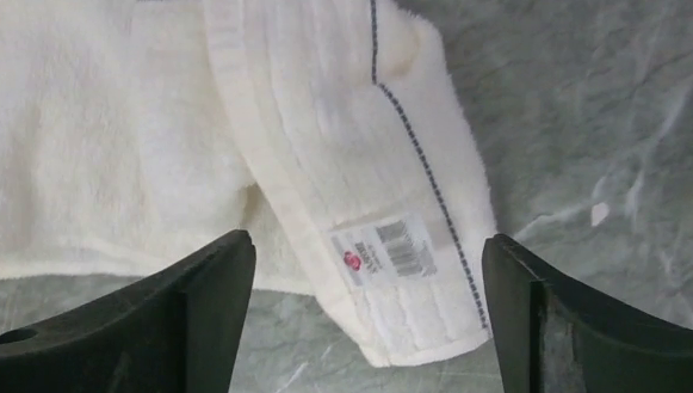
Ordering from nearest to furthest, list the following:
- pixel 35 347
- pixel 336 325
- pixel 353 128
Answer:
pixel 35 347 → pixel 353 128 → pixel 336 325

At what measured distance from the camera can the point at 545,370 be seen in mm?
89

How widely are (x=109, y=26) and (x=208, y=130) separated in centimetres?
8.0

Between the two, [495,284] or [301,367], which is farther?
[301,367]

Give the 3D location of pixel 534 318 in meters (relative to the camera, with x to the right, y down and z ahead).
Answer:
(0.035, 0.023, 0.095)

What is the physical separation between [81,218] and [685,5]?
0.305 metres

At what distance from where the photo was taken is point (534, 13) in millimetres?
228

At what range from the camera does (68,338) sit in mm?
77

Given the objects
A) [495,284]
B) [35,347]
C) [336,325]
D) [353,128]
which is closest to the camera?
[35,347]

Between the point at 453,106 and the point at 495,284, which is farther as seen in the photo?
the point at 453,106

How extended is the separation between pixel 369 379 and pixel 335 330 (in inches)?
1.11

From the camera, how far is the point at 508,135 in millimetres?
233

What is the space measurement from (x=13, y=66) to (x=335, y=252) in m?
0.183

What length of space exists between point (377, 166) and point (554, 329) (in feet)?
0.429

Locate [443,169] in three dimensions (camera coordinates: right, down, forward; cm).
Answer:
(4.1, -1.2, 21.3)

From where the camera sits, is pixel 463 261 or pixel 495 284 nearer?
pixel 495 284

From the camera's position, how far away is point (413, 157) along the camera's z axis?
0.692 ft

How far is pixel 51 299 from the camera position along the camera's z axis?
28.2 centimetres

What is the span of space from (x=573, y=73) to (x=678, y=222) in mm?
82

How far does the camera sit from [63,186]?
0.259m

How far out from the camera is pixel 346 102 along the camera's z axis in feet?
0.675

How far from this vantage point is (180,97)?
233mm

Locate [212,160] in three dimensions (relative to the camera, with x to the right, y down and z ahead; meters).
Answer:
(-0.056, -0.015, 0.223)
